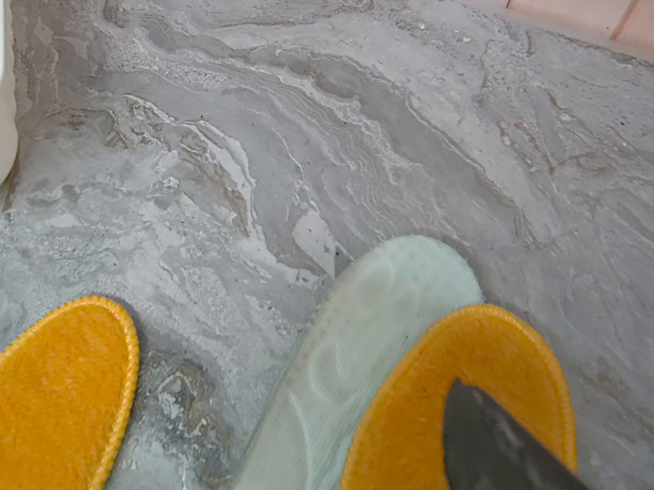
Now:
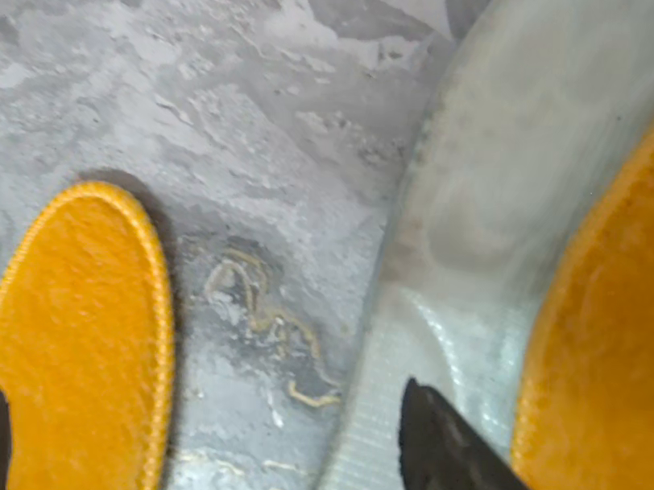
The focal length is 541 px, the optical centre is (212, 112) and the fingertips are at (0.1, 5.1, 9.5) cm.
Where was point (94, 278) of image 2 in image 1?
[86, 359]
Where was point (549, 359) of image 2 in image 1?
[361, 447]
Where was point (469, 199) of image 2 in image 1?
[334, 352]
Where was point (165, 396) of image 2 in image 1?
[110, 455]
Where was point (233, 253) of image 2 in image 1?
[184, 369]
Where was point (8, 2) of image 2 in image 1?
[78, 178]
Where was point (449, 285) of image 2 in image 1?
[316, 399]
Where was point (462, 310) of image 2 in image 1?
[320, 419]
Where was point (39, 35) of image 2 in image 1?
[93, 203]
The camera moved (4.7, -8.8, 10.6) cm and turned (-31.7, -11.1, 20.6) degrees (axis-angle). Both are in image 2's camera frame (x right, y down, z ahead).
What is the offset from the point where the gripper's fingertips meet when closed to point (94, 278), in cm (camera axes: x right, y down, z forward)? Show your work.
Match in image 1: (86, 359)
Lens distortion: small
Without the rotation = (86, 359) rotated by (31.7, 11.1, -20.6) degrees = (233, 55)
Parallax in y = 55 - 278 = -223 px
Pixels from centre = 55 - 112 = -57 px
Depth = (focal length * move down - pixels from centre * move ahead) / parallax = (541 * (-8.8) - (-57) * 10.6) / (-223) = (-4760.8 - (-604.2)) / (-223) = -4156.6 / (-223) = 18.6 cm
Right of the camera ≈ -4.1 cm
Down from the camera ≈ 5.4 cm
Offset = (right, down, depth) - fingertips = (-4.1, 5.4, 18.6) - (0.1, 5.1, 9.5) = (-4.2, 0.3, 9.1) cm
Would closing now pinch that exact spot? no
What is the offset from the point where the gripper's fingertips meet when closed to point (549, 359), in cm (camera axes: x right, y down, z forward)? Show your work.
Match in image 1: (361, 447)
Lens distortion: small
Without the rotation = (361, 447) rotated by (31.7, 11.1, -20.6) degrees = (506, 44)
Parallax in y = 44 - 359 = -315 px
Pixels from centre = 44 - 112 = -68 px
Depth = (focal length * move down - pixels from centre * move ahead) / parallax = (541 * (-8.8) - (-68) * 10.6) / (-315) = (-4760.8 - (-720.8)) / (-315) = -4040 / (-315) = 12.8 cm
Right of the camera ≈ 8.0 cm
Down from the camera ≈ 5.5 cm
Offset = (right, down, depth) - fingertips = (8.0, 5.5, 12.8) - (0.1, 5.1, 9.5) = (7.9, 0.4, 3.3) cm
Would closing now pinch that exact spot? no
